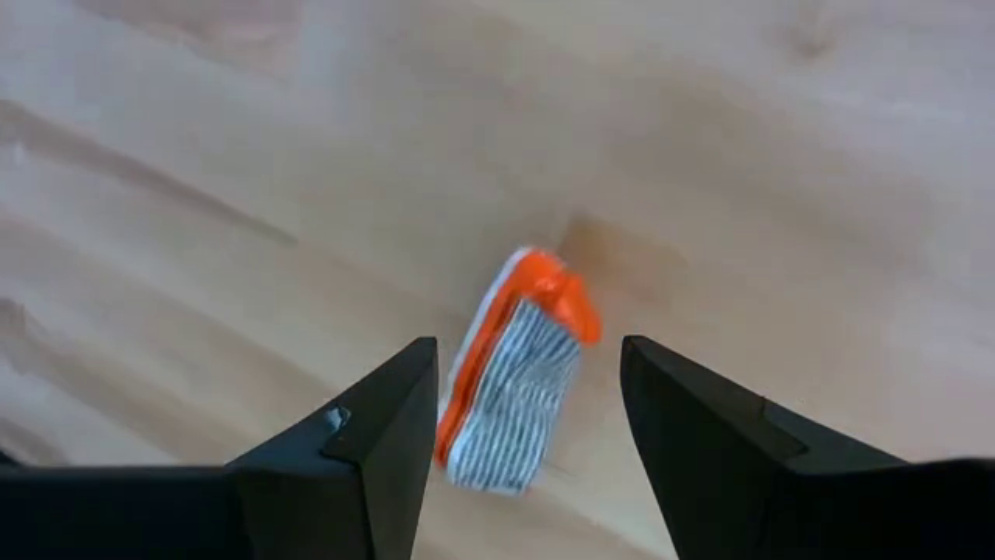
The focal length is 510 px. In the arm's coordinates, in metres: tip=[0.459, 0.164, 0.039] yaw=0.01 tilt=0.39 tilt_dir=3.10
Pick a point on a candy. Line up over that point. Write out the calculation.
Candy: pixel (513, 372)
Spot straight below the gripper: (572, 317)
Gap right in the picture ~ -0.014 m
Gap up in the picture ~ -0.017 m
Picture right, in the arm's axes = (cos(yaw), sin(yaw)) = (cos(0.01), sin(0.01)) = (1.000, 0.010)
Picture up, in the arm's axes = (-sin(yaw), cos(yaw)) = (-0.010, 1.000)
Move = gap right * picture right + gap up * picture up = -0.014 * (1.000, 0.010) + (-0.017) * (-0.010, 1.000) = (-0.014, -0.017) m
Goal = tip + move = (0.459, 0.164) + (-0.014, -0.017) = (0.445, 0.147) m
Distance to move = sqrt((-0.014)**2 + (-0.017)**2) = 0.022 m
Lined up before moving (within 0.02 m)? 0.022 >= 0.02, so no
